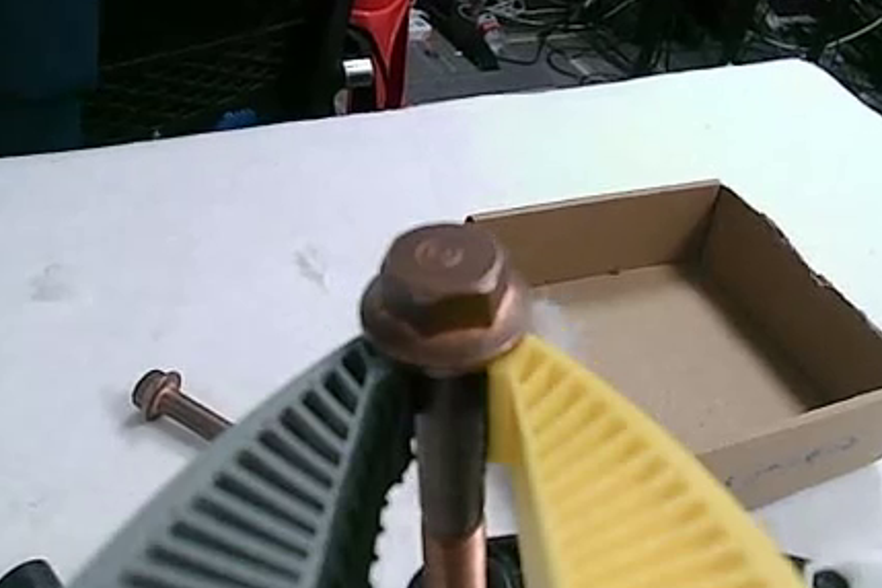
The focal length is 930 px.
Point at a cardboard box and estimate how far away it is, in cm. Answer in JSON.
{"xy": [689, 303], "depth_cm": 47.3}
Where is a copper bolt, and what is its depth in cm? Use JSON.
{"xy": [159, 395], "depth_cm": 34.9}
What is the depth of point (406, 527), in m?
0.336
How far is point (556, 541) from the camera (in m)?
0.091
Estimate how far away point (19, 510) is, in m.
0.316
